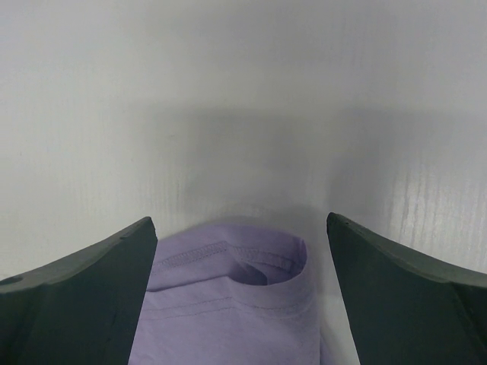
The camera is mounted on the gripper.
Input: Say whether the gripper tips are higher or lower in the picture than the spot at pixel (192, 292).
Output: higher
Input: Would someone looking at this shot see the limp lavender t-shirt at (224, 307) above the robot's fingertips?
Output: no
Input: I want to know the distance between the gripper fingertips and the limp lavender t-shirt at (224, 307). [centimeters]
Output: 6.4 cm
